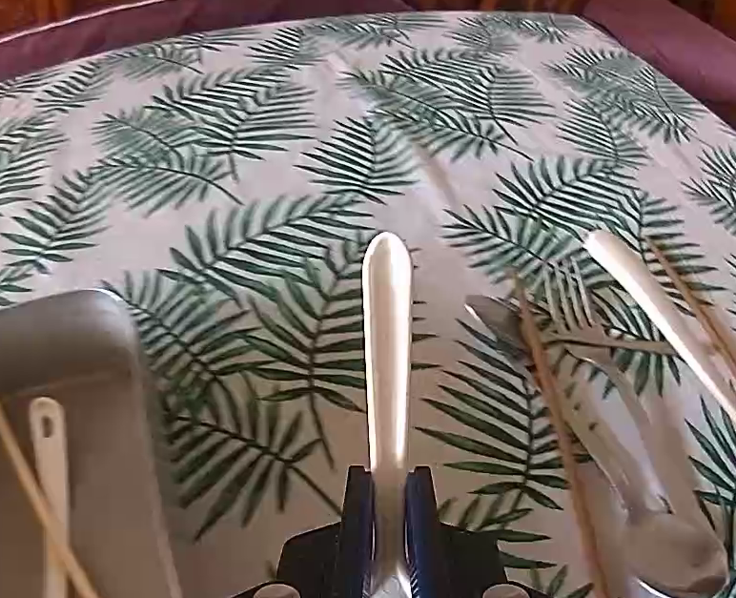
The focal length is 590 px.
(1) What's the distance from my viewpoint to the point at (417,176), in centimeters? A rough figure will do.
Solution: It's about 38cm away.
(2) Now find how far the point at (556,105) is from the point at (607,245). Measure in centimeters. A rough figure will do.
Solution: That's roughly 34cm.
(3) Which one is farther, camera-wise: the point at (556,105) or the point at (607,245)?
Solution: That would be the point at (556,105).
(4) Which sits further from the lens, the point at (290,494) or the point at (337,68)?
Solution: Probably the point at (337,68).
